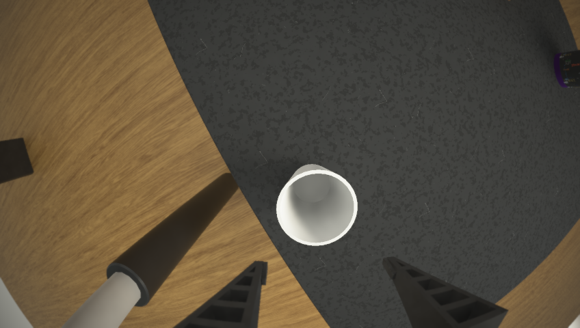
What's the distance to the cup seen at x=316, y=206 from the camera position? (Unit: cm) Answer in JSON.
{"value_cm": 27.3}
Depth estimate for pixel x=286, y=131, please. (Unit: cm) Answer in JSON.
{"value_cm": 27.3}
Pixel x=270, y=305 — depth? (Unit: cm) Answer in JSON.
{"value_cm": 107.7}
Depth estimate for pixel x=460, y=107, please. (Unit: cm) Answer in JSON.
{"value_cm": 26.0}
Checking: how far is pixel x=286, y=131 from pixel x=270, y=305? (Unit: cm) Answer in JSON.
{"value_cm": 109.4}
